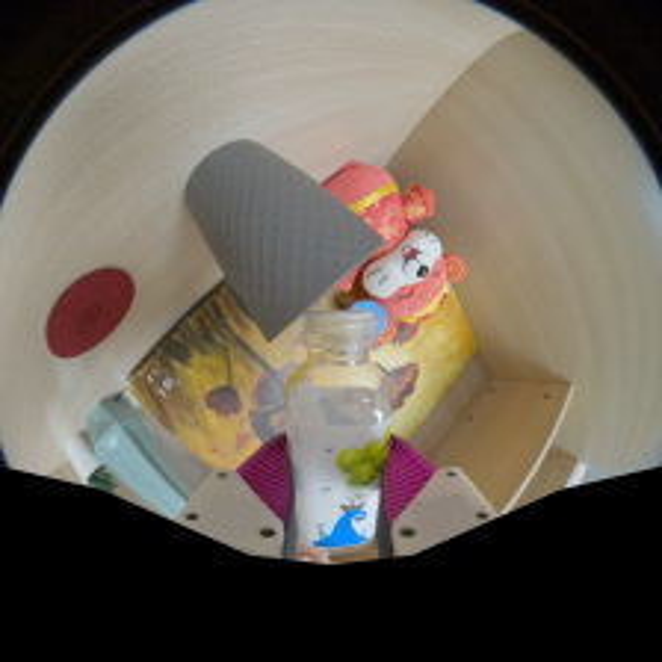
<question>What's farther from the viewpoint: the grey cup at (276,231) or the picture book at (202,379)?</question>
<answer>The picture book, by depth.</answer>
<question>What's the distance to the spot at pixel (350,539) from the camera position, in millimetres? A rough figure will do.</question>
<answer>The camera is 110 millimetres from the spot at pixel (350,539).</answer>
<question>Which is closer: the spot at pixel (270,468), the spot at pixel (294,353)?</question>
<answer>The spot at pixel (270,468) is in front.</answer>
<question>How much farther from the camera is the spot at pixel (497,338) than the spot at pixel (530,240), in millimetres? A rough figure will do.</question>
<answer>It's 178 millimetres deeper.</answer>
<question>Camera-wise, the spot at pixel (388,370) or the cartoon toy at (406,261), which is closer?</question>
<answer>That's the cartoon toy at (406,261).</answer>
<question>camera to the spot at pixel (424,341) distance pls
[millimetres] A rough figure will do.</question>
<answer>427 millimetres, roughly.</answer>
<question>Quick check: how far is the spot at pixel (294,353) from the grey cup at (276,231), in millimetres? A rough figure will do.</question>
<answer>Approximately 244 millimetres.</answer>
